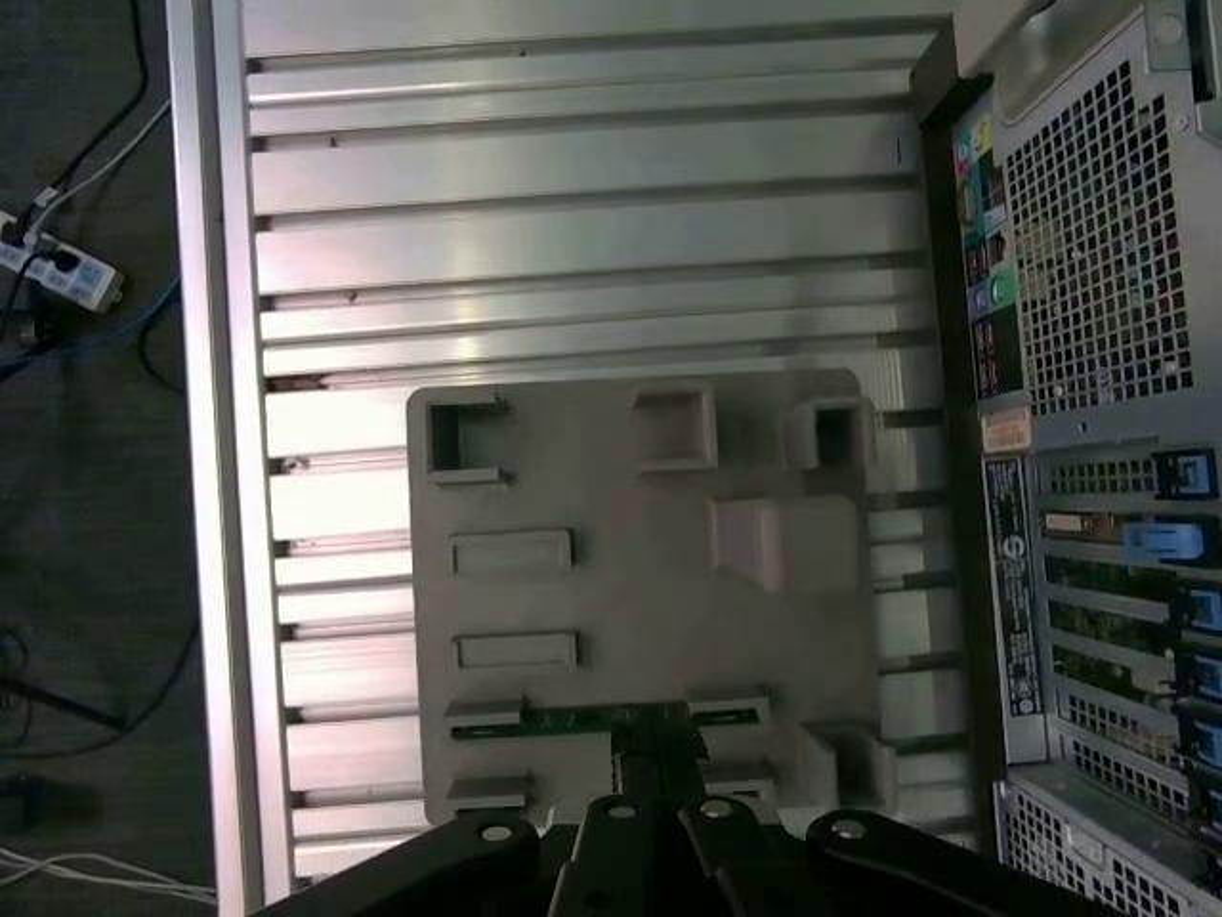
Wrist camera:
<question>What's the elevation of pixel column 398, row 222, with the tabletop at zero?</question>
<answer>around 0.0 centimeters</answer>
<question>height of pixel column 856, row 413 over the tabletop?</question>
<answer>around 3.9 centimeters</answer>
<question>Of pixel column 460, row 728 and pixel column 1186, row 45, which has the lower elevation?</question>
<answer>pixel column 460, row 728</answer>
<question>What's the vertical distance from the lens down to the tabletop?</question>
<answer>around 36.6 centimeters</answer>
